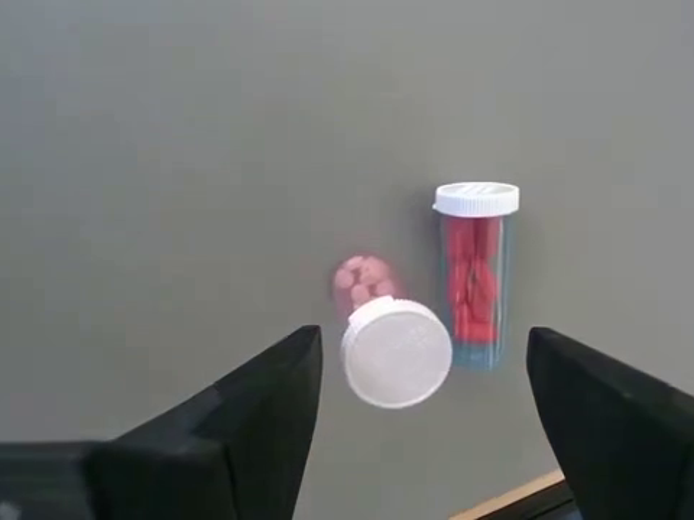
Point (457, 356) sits 178 mm from the camera.
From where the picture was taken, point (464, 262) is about 157 mm away.
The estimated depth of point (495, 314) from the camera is 166 mm.
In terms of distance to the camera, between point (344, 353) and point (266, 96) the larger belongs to point (266, 96).
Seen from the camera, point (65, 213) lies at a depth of 148 mm.
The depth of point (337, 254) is 163 mm.
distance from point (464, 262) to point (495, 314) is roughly 25 mm
